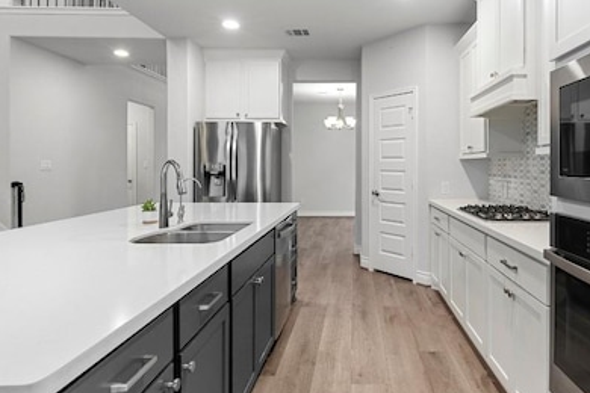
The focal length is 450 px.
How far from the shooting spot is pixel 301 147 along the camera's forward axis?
417 inches

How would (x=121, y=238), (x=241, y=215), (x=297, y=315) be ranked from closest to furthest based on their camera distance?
(x=121, y=238) < (x=241, y=215) < (x=297, y=315)

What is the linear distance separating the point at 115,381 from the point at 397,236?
4156mm

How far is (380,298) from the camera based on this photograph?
13.7 ft

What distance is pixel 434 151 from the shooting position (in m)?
4.45

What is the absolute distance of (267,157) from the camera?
221 inches

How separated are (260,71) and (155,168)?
4842mm

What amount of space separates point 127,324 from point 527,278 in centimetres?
155

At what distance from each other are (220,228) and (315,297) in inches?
69.5

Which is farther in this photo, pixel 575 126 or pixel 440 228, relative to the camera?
pixel 440 228

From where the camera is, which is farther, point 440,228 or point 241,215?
point 440,228

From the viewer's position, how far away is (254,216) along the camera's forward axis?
306 cm

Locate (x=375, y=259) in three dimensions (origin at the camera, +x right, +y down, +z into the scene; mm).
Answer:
(969, 725, 5227)

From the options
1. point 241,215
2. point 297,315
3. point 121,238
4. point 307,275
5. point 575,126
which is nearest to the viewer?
point 575,126

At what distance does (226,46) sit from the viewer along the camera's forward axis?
222 inches

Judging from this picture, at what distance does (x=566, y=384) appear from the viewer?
4.34ft

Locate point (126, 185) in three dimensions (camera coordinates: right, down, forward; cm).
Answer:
(-276, -22, 807)

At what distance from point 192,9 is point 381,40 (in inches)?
83.1

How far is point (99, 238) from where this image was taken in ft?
7.16

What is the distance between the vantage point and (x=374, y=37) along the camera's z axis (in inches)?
196

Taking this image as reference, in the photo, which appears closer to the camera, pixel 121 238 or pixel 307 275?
pixel 121 238

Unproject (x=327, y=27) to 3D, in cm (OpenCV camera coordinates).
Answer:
(36, -182, 472)

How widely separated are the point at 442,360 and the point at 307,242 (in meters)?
4.63
